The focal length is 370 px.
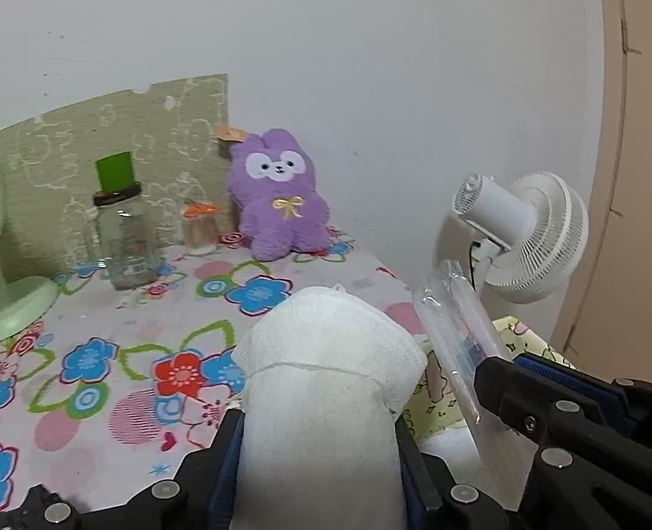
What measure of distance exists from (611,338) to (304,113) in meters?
1.117

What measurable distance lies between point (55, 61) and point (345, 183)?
1.887 ft

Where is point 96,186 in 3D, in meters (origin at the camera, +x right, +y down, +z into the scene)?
(-0.377, -0.145, 0.531)

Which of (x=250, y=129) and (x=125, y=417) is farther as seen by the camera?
(x=250, y=129)

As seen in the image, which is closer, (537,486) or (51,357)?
(537,486)

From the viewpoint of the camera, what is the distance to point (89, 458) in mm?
227

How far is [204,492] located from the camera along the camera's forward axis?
0.069m

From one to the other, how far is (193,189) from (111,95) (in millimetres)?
225

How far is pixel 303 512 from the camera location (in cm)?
7.9

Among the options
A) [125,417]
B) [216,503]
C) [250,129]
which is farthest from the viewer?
[250,129]

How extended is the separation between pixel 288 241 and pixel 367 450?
46.2 cm

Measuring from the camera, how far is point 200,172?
598mm

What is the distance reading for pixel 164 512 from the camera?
0.194 ft

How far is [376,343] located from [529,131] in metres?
0.947

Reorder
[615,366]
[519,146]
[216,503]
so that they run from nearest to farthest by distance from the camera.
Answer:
1. [216,503]
2. [519,146]
3. [615,366]

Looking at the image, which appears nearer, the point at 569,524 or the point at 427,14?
the point at 569,524

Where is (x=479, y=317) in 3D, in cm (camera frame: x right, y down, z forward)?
(6.3, 2.0, 14.4)

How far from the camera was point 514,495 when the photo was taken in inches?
4.12

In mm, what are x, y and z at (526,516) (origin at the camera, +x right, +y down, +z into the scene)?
(44, 51, 57)

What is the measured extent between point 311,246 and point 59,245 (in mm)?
443

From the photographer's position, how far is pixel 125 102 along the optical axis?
0.499 meters

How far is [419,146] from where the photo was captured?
28.84 inches

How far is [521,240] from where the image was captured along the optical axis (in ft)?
2.201
